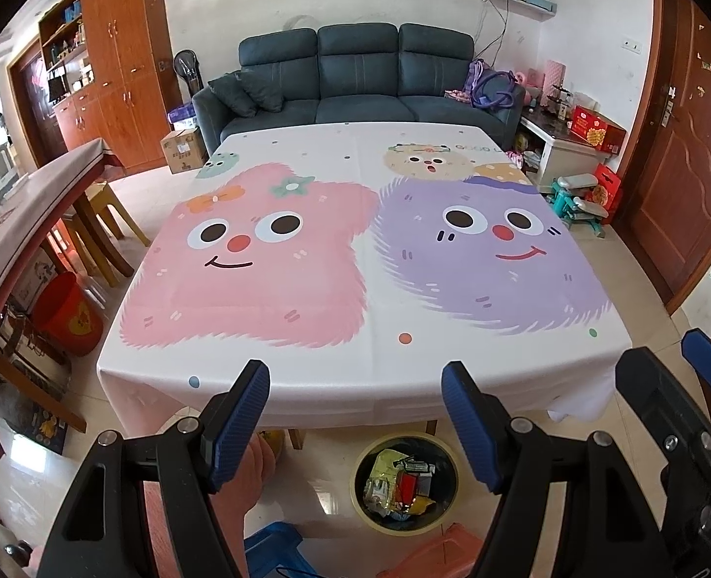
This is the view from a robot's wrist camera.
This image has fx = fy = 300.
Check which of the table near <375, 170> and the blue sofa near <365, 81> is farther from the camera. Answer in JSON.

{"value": "blue sofa"}

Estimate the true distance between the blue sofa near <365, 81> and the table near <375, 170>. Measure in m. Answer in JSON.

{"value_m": 1.89}

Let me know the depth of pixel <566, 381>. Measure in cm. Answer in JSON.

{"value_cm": 29}

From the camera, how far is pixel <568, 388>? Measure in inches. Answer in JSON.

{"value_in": 12}

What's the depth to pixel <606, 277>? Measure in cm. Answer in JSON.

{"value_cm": 134}

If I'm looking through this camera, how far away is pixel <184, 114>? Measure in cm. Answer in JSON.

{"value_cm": 178}

